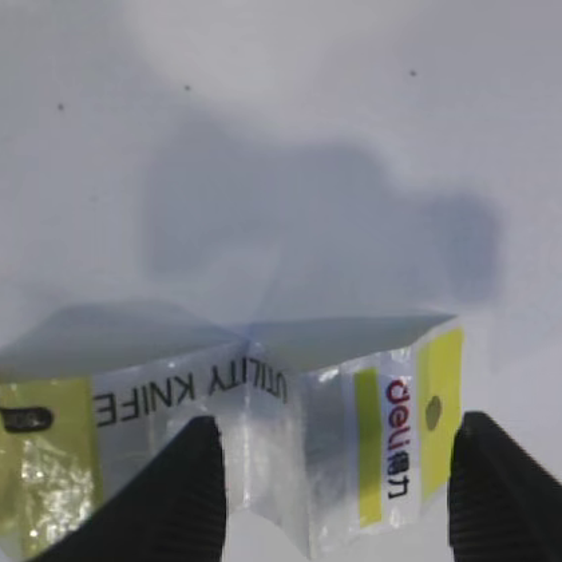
How much should the end effector move right or left, up or down, and forward or back to get to the crumpled yellow-and-white waste paper wrapper @ [313, 428]? [cm] Answer in JSON. Positive means right and down and forward.

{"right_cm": -0.4, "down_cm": -0.1, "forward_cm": 0.1}

